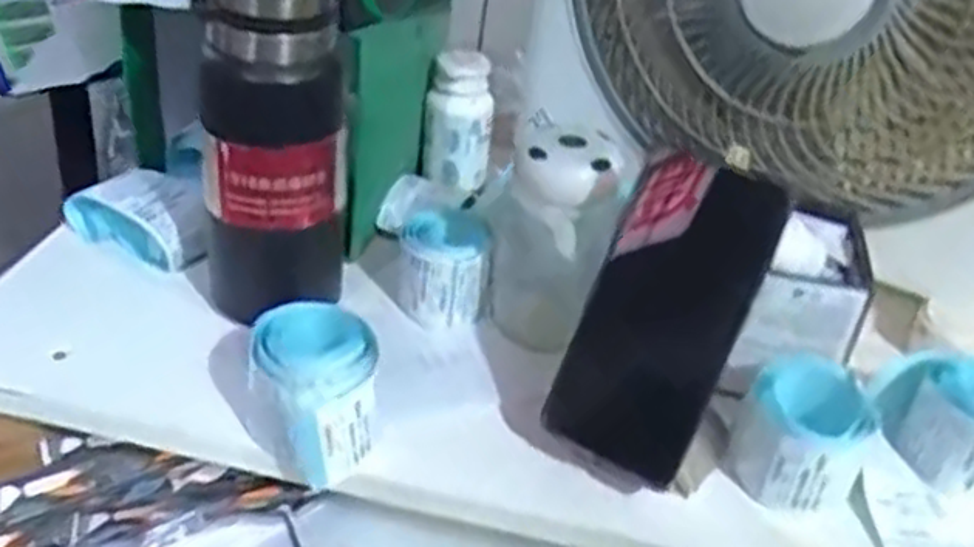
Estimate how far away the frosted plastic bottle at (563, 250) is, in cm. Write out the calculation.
Edges: (594, 130), (511, 340)
Real size across the line of sight: about 13.8 cm
Size in the image = sqrt((594 - 511)^2 + (340 - 130)^2) = 226 px
Focal length: about 960 px
Distance = focal length * real size / size in the image = 960 * 13.8 / 226 = 58.6 cm
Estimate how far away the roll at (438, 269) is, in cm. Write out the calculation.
Edges: (444, 209), (444, 328)
Real size across the line of sight: about 7.7 cm
Size in the image = 328 - 209 = 119 px
Distance = focal length * real size / size in the image = 960 * 7.7 / 119 = 62.1 cm
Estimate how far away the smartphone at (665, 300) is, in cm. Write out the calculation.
Edges: (728, 169), (601, 459)
Real size across the line of sight: about 16.1 cm
Size in the image = sqrt((728 - 601)^2 + (459 - 169)^2) = 317 px
Distance = focal length * real size / size in the image = 960 * 16.1 / 317 = 48.8 cm
